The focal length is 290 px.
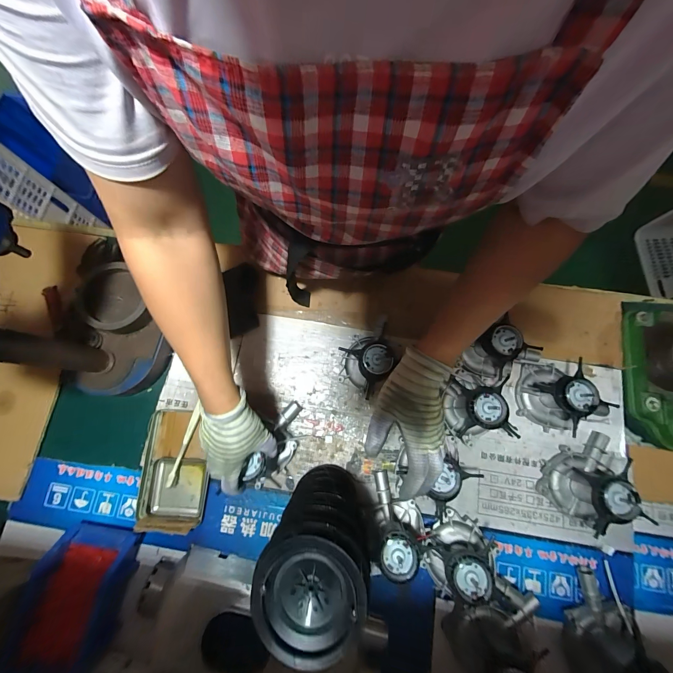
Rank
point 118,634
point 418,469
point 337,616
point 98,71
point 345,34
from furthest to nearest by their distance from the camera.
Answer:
point 118,634
point 418,469
point 337,616
point 98,71
point 345,34

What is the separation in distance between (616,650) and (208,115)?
82.5cm

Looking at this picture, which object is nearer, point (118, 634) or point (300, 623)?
point (300, 623)

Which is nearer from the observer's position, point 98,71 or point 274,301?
point 98,71

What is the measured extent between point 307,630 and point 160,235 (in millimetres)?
383

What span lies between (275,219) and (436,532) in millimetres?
566

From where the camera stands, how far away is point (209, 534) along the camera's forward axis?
0.517 meters

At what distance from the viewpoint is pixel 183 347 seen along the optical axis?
1.064ft

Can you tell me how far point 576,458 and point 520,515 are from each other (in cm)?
14.1

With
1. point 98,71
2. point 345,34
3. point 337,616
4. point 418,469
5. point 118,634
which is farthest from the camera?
point 118,634

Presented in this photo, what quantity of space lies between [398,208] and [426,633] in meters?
0.649

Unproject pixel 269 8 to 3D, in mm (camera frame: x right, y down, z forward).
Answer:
(-28, -139, 123)

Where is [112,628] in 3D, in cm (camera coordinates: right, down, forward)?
(-35.6, 46.4, 46.3)

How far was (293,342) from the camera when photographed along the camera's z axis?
23.02 inches

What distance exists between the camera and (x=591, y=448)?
0.528 meters

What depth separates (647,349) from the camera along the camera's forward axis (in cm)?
56.0

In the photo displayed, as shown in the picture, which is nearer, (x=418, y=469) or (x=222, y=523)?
(x=418, y=469)

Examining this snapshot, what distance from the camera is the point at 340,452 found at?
1.786ft

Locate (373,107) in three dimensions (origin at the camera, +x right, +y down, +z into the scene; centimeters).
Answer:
(2.0, -12.6, 16.0)

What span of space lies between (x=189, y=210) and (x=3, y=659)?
668mm

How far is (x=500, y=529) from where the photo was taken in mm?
513

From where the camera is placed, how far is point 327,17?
0.415ft

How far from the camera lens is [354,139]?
0.176 metres
